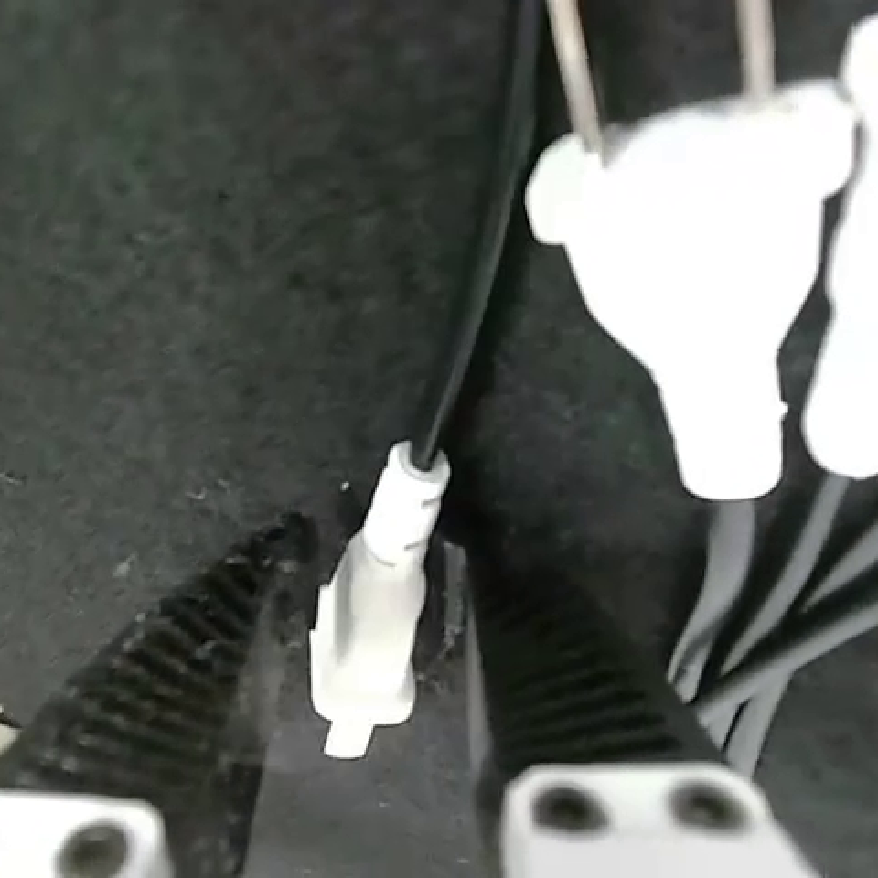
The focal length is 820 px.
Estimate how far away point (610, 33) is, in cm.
7.1
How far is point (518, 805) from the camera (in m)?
0.07
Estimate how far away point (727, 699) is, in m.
0.12
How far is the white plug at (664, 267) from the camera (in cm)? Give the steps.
Physical size ~ 2.6 cm
Endpoints: (542, 240), (804, 299)
Apparent size = sqrt((804 - 542)**2 + (299 - 240)**2) = 269 px
Depth = focal length * physical size / apparent size = 820 * 2.6 / 269 = 7.9 cm
